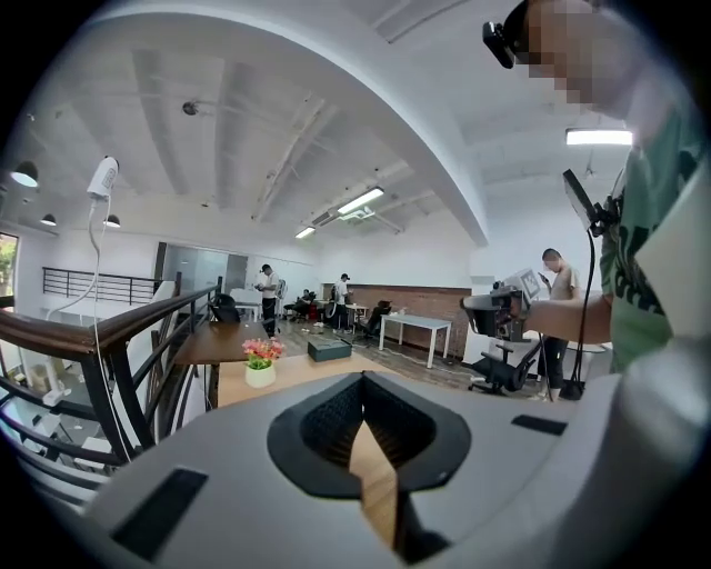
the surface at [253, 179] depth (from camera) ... 3.133 m.
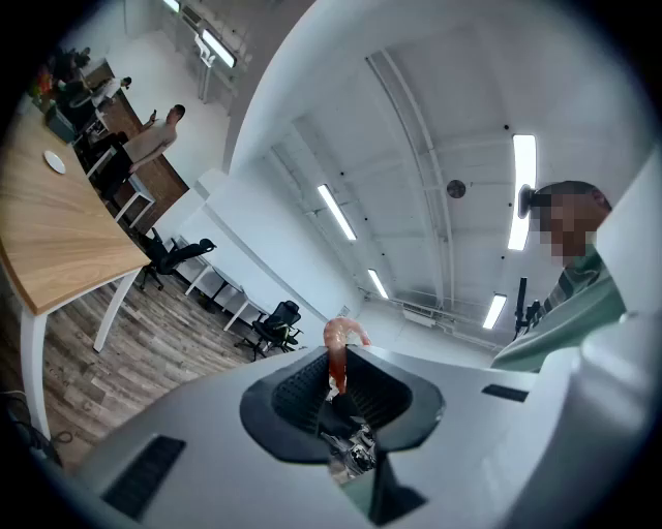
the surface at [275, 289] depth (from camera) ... 3.719 m.
